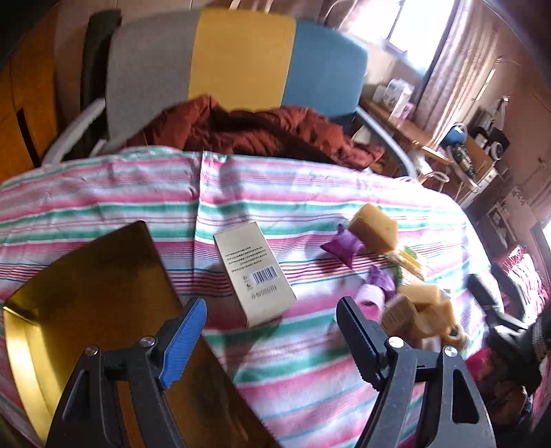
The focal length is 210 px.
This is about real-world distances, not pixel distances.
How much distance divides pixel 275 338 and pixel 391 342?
0.169 metres

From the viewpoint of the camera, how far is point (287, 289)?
0.637 ft

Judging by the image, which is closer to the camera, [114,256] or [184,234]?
[114,256]

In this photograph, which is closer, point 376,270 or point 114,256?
point 114,256

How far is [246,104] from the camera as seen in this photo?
722 mm

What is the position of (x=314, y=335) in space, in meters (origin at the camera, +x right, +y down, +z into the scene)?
(0.052, 0.111, 0.228)

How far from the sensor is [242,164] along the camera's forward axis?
1.206ft

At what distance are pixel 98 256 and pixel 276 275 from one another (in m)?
0.212

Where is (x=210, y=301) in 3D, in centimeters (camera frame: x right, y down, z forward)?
(-6.8, 6.9, 22.8)

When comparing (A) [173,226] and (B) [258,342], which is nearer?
(B) [258,342]

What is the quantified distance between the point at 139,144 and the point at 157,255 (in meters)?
0.357

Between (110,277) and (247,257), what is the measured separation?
0.592 ft

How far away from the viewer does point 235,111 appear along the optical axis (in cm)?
46.5

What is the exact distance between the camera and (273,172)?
1.225ft

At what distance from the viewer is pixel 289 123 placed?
0.471 metres

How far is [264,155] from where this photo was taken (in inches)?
18.47

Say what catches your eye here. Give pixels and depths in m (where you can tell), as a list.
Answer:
- gold tray (86, 296)
- striped tablecloth (310, 207): 0.346 m
- rust-red jacket (248, 128): 0.454 m
- beige barcode box (255, 272): 0.200 m

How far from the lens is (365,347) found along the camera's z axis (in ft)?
0.238
